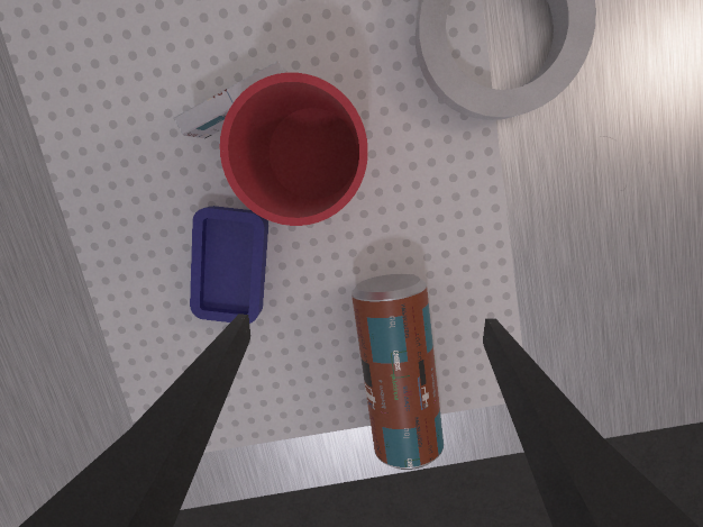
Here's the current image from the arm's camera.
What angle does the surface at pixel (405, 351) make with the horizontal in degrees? 12
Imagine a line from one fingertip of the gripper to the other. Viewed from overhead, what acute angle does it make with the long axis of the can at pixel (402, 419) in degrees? 82
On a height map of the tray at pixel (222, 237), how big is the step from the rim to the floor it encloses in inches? 0.3
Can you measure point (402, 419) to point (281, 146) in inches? 8.2
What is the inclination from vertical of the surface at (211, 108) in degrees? 90
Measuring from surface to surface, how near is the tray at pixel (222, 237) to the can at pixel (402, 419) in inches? 2.6
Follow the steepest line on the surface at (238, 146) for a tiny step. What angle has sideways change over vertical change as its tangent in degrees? 0
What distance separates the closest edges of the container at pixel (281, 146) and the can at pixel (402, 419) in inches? 2.3
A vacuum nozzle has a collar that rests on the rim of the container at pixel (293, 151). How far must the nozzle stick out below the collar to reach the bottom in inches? 3.6
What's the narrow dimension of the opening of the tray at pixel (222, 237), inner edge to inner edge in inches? 1.4
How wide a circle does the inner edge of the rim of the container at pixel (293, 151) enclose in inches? 2.7
